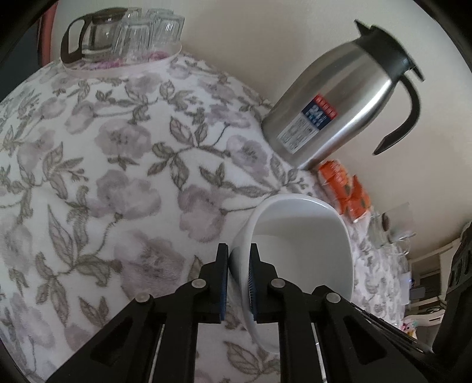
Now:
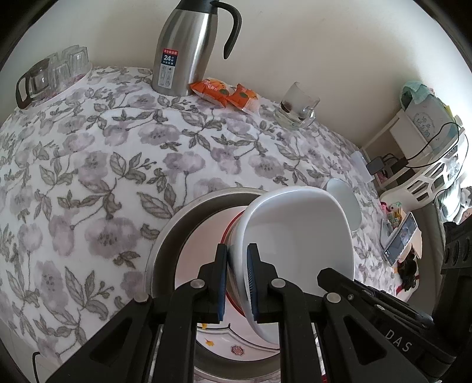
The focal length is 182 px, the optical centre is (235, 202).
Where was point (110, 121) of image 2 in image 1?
[195, 177]
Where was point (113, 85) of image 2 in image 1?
[206, 97]
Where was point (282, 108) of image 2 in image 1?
[381, 224]
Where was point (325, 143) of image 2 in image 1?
[391, 264]
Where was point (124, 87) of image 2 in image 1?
[224, 109]
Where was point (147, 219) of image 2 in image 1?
[230, 374]
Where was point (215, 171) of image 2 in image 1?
hidden
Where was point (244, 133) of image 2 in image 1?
hidden
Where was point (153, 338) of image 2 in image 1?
on the gripper
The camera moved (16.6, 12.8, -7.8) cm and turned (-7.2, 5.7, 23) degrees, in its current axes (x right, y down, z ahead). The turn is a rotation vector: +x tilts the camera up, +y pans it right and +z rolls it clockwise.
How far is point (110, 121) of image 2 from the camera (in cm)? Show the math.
In image 1: (195, 177)
Lens distortion: too large to triangulate
Depth by eye ≈ 26.3 cm
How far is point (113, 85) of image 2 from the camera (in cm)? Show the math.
In image 1: (206, 97)
Lens distortion: too large to triangulate
Depth by eye ≈ 30.7 cm
